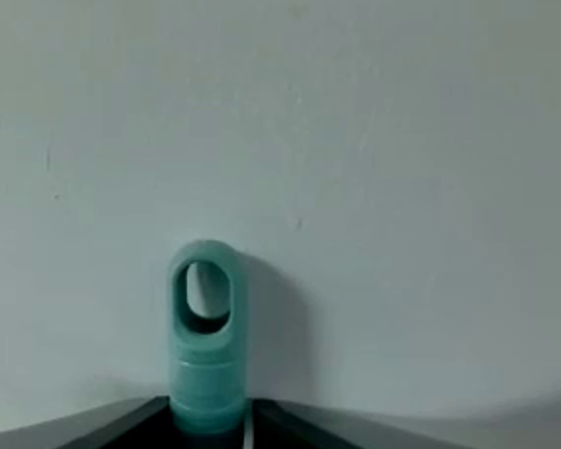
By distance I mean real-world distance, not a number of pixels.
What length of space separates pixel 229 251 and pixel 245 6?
0.073m

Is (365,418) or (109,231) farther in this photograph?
(365,418)

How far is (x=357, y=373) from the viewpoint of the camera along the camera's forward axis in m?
0.086

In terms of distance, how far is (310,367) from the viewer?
0.086m

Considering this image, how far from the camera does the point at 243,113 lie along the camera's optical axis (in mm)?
78

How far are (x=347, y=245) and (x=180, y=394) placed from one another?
0.069 meters

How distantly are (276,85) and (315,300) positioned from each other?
60 mm

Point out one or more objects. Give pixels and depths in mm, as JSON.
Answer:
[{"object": "white wall", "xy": [241, 34], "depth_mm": 75}, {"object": "mop handle", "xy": [205, 388], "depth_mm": 82}]

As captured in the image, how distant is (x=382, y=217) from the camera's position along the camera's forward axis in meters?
0.081

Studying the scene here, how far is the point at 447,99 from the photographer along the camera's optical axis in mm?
77

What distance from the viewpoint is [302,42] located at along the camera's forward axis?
0.076 meters

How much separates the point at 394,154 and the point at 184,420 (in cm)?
10.3

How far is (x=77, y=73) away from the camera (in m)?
0.076

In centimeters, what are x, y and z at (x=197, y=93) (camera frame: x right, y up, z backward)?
(-2.2, 3.7, -7.7)

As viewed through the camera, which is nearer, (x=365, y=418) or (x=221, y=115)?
(x=221, y=115)

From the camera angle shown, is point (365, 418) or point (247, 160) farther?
point (365, 418)

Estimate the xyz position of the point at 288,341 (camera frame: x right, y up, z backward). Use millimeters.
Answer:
(3, -35, -85)

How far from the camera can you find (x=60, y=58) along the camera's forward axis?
7.5 centimetres
